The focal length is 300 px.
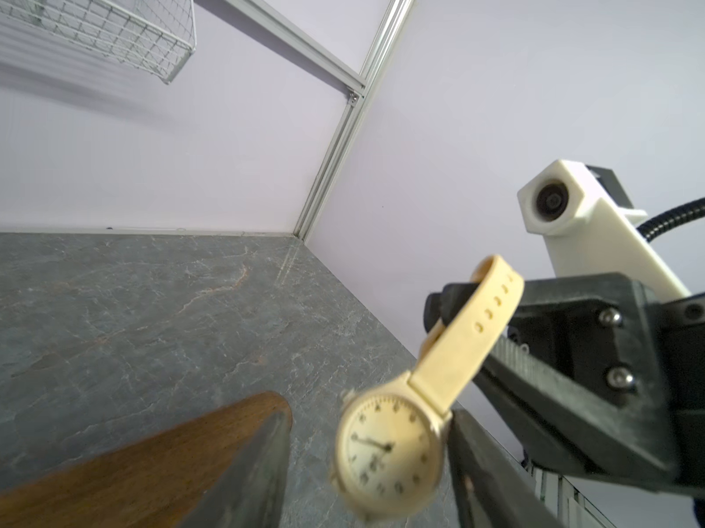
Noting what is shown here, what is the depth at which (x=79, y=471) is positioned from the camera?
0.188m

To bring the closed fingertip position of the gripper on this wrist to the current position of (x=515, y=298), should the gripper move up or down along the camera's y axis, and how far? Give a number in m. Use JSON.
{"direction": "up", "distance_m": 0.040}

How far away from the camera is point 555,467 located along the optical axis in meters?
0.087

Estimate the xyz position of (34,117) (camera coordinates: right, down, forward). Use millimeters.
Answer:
(-406, -176, 392)

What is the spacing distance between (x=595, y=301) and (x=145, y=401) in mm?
392

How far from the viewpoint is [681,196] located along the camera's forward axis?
1.391 feet

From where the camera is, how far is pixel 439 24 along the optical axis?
0.616m

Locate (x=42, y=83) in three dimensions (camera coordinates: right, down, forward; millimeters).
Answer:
(-387, -212, 382)

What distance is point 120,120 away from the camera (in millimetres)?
454

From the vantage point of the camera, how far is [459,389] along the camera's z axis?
76 millimetres

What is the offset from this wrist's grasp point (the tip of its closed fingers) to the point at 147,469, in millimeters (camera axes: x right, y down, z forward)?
(-140, 79, 109)

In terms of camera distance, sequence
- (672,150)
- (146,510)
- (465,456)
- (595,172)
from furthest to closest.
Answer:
(672,150) > (146,510) > (595,172) > (465,456)

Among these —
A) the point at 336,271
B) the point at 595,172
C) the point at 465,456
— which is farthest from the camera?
the point at 336,271

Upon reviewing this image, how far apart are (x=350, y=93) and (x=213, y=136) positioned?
1.105 feet

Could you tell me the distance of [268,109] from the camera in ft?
1.973

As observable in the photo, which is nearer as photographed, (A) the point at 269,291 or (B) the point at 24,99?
(B) the point at 24,99

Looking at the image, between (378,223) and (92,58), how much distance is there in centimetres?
54.2

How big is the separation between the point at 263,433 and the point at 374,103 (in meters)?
0.757

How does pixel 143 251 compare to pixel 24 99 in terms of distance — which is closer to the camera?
pixel 24 99

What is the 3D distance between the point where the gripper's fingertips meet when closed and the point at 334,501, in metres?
0.300

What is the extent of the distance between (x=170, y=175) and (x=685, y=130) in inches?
32.59

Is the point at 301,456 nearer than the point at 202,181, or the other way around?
the point at 301,456

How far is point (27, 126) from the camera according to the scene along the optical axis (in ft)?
1.283

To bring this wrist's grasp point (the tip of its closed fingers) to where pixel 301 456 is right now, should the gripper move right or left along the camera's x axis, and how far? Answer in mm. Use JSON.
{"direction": "left", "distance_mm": 62}

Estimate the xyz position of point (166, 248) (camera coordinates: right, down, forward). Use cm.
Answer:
(-32.0, -2.6, 52.3)

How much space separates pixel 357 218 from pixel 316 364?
1.274 feet

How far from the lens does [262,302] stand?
53.0 cm
